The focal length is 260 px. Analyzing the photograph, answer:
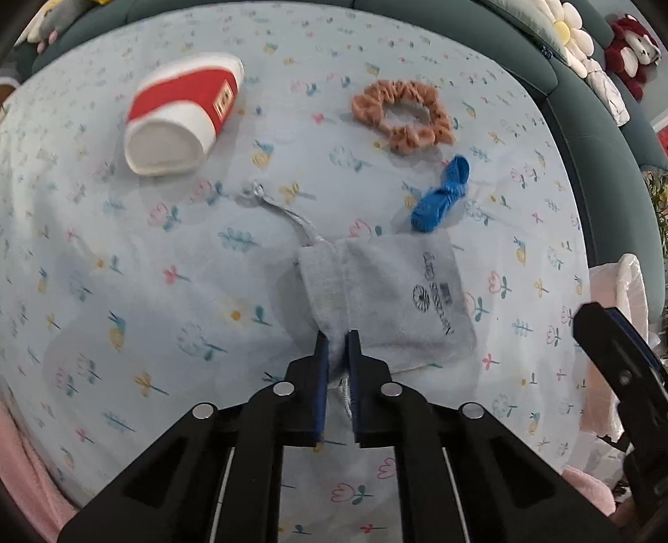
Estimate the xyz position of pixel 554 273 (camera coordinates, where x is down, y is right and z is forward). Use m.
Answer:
(0.002, 0.188, 0.168)

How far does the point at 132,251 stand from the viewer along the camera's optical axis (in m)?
0.122

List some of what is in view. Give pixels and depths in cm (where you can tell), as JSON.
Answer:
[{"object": "floral tablecloth", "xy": [122, 291], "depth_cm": 11.6}, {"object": "blue ribbon", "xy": [442, 196], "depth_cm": 14.5}, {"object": "pink cloth", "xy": [19, 462]}, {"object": "grey drawstring pouch", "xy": [393, 299], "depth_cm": 13.5}, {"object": "orange scrunchie", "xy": [401, 115], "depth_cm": 17.4}]

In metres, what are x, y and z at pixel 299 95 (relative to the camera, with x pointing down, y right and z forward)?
(-0.130, -0.026, 0.164)

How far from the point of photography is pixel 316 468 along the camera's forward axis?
0.114 metres

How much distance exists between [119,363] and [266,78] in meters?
0.224

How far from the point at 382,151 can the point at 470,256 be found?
91mm

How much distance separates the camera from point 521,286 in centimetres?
15.9

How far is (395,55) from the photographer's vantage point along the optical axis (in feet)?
0.645

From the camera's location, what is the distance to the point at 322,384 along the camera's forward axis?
0.280ft

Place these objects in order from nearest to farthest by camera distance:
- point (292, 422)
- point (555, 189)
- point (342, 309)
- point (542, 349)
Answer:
point (292, 422), point (342, 309), point (542, 349), point (555, 189)

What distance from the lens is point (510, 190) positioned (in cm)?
17.7

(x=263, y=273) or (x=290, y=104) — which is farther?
(x=290, y=104)

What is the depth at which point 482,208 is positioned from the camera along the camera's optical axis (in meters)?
0.166

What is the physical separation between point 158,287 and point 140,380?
5.4 centimetres

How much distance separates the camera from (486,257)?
0.158m

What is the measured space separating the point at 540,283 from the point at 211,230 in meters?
0.236

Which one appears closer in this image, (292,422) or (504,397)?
(292,422)
